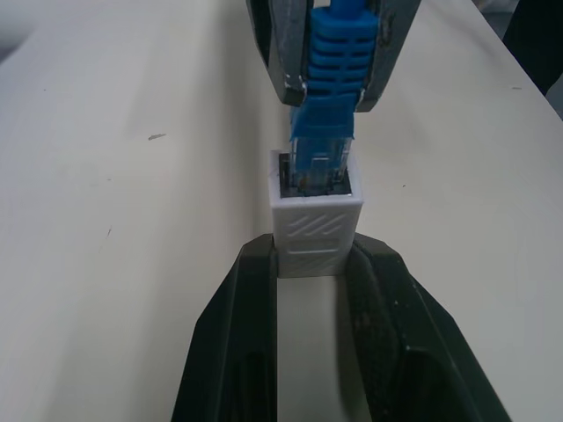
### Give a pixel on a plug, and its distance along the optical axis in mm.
(322, 151), 72 mm

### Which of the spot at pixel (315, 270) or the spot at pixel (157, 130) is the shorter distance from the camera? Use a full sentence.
When the spot at pixel (315, 270) and the spot at pixel (157, 130) are compared by distance to the camera, the closer is the spot at pixel (315, 270).

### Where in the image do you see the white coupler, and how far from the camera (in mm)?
(317, 221), 79 mm

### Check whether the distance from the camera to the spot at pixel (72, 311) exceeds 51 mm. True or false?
True

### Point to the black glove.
I can't find the black glove in this picture.

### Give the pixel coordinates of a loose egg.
No loose egg in view, so I can't say.

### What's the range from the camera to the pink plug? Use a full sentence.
I can't see the pink plug here.

